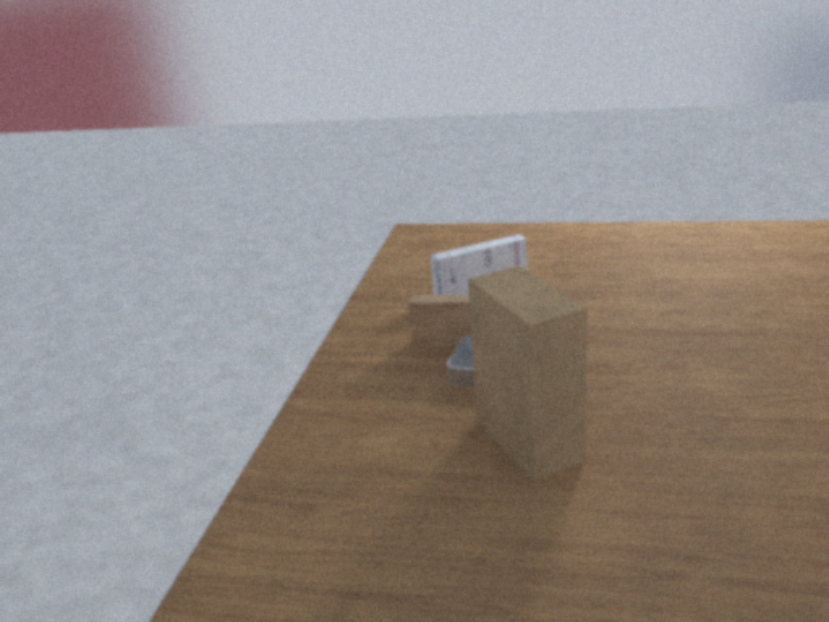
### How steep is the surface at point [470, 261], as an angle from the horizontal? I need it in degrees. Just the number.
89

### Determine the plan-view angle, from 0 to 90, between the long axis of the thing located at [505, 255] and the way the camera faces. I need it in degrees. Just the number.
71

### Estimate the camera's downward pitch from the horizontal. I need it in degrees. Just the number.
27

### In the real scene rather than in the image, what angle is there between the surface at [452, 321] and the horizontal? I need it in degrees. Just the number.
90

